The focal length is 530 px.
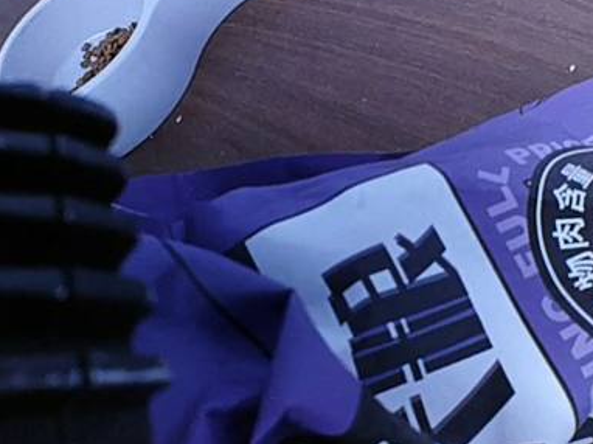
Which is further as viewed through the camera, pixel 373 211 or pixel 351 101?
pixel 351 101

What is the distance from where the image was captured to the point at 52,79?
377mm

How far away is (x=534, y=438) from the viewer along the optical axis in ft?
0.277

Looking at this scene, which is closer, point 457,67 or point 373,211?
point 373,211

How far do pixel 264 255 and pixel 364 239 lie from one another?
20 mm

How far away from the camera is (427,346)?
0.093 meters

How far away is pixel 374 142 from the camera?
0.963 ft

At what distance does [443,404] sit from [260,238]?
47 mm

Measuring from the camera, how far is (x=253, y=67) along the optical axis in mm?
338

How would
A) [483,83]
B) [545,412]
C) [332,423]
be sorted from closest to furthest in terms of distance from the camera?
[332,423] → [545,412] → [483,83]

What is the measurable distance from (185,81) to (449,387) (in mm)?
300

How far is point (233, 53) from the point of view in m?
0.348

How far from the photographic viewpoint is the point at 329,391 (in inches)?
2.63

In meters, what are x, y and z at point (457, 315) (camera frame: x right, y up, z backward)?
(0.030, -0.018, -0.095)

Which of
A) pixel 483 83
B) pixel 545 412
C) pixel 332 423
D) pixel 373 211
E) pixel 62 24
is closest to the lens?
pixel 332 423

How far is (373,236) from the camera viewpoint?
10.4cm

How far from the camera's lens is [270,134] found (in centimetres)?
31.3

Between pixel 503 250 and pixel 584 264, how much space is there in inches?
0.77

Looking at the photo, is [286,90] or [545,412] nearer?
[545,412]

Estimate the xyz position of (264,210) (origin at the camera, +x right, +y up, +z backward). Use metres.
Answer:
(-0.007, 0.002, -0.110)

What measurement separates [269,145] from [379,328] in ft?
0.741

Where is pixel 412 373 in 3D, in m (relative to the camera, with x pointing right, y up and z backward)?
(0.021, -0.027, -0.091)

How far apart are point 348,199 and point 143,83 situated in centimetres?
24.7
